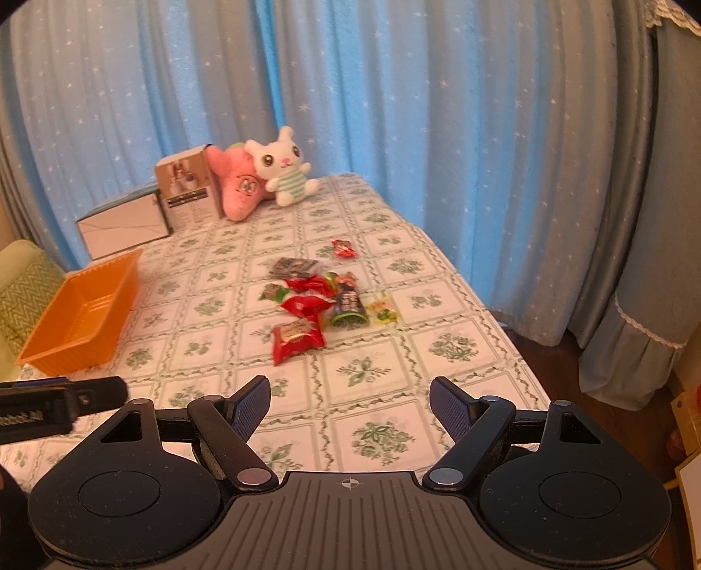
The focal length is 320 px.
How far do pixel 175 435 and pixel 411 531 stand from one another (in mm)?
71

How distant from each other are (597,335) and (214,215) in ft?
4.582

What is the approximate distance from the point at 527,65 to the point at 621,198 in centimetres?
54.4

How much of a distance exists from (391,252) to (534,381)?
30.7 cm

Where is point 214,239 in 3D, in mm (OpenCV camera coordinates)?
(-292, -138, 658)

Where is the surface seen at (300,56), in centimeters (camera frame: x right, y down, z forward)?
(-13.3, -66.5, 69.4)

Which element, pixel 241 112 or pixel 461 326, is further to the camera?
pixel 241 112

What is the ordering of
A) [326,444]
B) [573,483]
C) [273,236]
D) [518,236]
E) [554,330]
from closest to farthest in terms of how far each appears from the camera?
[573,483]
[326,444]
[273,236]
[518,236]
[554,330]

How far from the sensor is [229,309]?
0.456 metres

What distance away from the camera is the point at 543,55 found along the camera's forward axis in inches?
25.46

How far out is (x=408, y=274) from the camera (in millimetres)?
469

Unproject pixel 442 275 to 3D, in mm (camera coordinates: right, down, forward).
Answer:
(134, -40, 457)

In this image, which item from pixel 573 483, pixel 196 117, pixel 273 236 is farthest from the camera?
pixel 196 117

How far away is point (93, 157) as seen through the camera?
2.919 feet

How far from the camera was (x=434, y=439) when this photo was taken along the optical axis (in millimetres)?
266

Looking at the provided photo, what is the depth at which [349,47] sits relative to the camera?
71.5 centimetres

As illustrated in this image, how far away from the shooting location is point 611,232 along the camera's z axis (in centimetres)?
87.8

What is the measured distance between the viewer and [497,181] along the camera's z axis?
94.8cm

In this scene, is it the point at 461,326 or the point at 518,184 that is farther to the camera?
the point at 518,184

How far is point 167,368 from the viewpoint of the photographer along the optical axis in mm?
373

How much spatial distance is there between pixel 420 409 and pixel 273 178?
2.018 feet

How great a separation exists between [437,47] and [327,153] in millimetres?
459
